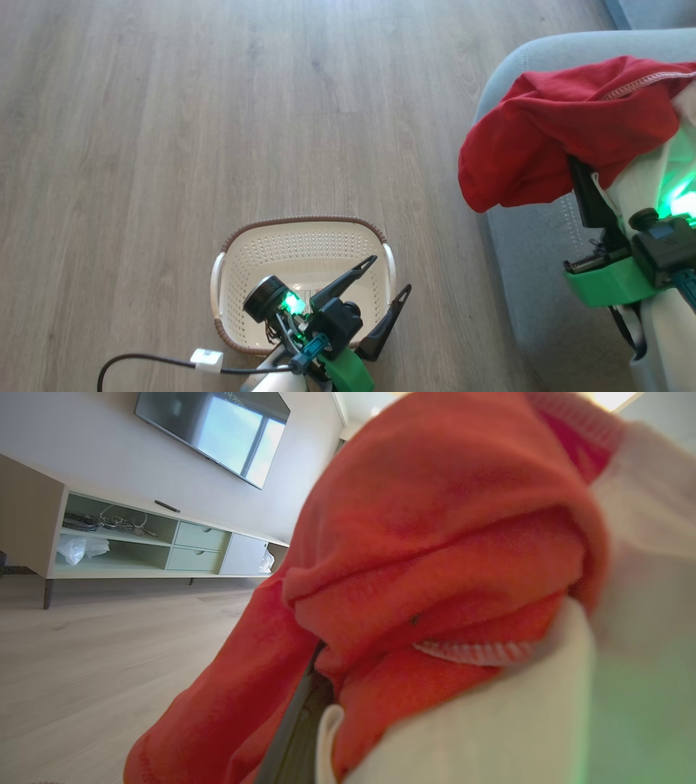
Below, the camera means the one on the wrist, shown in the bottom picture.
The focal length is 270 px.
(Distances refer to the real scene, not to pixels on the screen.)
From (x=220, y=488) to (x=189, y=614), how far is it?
1.063 m

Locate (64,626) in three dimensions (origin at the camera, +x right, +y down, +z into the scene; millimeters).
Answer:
(-1110, 151, 1018)

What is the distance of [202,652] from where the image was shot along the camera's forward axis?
1.245 metres

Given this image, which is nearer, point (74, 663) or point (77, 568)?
point (74, 663)

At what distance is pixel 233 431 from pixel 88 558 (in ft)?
4.093

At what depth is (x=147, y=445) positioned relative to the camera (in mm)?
1443

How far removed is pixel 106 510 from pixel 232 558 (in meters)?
0.780

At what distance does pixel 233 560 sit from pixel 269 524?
1.072m

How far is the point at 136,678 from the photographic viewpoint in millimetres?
929

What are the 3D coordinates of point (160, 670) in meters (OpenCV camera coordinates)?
(-0.712, 0.315, 1.015)

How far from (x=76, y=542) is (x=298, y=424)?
2.262 m

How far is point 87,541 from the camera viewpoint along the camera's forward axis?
1.153 m

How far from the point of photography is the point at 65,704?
28.46 inches

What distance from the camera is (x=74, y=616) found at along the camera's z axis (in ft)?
3.625

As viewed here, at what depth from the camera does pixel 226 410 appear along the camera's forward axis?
1.759 m

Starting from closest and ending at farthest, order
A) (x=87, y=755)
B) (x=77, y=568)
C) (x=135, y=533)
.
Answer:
(x=87, y=755)
(x=77, y=568)
(x=135, y=533)

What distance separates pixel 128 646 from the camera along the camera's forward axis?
1.072 metres

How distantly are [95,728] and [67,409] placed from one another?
129.7cm

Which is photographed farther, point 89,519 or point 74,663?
point 89,519

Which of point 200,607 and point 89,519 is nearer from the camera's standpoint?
point 89,519

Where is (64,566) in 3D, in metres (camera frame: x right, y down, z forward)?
(-1.146, -0.087, 1.049)

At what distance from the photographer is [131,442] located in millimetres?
1362

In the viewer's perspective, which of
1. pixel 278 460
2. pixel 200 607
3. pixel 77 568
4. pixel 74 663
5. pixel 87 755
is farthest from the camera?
pixel 278 460
